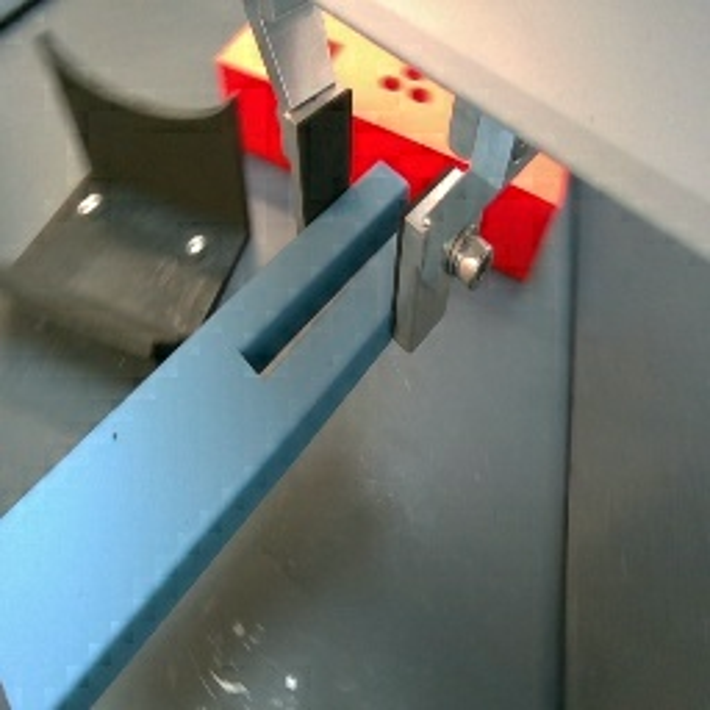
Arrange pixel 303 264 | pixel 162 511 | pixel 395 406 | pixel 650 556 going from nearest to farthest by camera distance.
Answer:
1. pixel 162 511
2. pixel 303 264
3. pixel 650 556
4. pixel 395 406

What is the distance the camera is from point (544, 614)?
0.194 meters

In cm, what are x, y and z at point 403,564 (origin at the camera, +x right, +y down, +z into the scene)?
(2.6, 7.3, 20.0)

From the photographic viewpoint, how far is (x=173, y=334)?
0.783 feet

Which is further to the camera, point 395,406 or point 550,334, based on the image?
point 550,334

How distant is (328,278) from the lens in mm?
149

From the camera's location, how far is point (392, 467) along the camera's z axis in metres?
0.221

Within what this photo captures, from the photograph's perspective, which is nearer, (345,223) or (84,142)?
(345,223)

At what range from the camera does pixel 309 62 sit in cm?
13.3

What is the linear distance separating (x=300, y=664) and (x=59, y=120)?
0.341 m

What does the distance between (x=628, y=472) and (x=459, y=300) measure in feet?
0.384

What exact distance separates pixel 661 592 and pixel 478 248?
0.438 feet

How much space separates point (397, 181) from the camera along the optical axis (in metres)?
0.164

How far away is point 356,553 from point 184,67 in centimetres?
33.9

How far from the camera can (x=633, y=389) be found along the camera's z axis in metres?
0.213

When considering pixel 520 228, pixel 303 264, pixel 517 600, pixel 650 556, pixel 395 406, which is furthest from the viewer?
pixel 520 228

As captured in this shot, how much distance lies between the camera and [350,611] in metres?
0.190

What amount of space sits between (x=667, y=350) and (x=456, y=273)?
0.154 m

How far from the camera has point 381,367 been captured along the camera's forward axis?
247 mm

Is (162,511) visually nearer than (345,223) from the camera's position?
Yes

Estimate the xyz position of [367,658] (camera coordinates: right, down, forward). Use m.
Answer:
(0.009, 0.097, 0.182)

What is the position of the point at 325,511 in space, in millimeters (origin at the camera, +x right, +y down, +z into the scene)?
(-10, 57, 209)

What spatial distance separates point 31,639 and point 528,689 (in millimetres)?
179
